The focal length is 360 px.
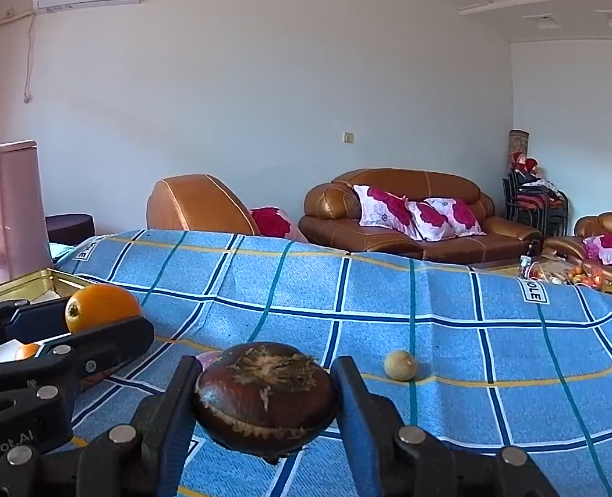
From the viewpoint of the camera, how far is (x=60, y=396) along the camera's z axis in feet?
0.264

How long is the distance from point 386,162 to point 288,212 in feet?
3.438

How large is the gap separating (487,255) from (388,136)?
53.72 inches

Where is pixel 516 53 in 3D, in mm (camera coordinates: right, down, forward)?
(2815, -2558, 3557)

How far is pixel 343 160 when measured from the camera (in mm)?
2968

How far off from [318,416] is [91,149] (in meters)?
2.611

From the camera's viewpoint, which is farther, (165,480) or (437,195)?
(437,195)

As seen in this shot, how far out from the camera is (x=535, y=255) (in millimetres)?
2911

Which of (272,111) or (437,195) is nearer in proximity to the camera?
(272,111)

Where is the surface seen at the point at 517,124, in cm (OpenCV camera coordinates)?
(274.9, -161.2, 381.1)

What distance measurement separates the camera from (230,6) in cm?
224.9

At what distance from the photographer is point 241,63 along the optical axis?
7.922 ft

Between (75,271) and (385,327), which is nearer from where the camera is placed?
(385,327)

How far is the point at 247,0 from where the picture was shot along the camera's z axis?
2282 mm

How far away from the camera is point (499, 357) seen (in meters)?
0.294

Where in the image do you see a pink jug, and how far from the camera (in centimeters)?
(7, 210), 37.4 centimeters

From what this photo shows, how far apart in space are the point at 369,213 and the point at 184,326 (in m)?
2.219

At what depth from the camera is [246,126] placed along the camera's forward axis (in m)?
2.557
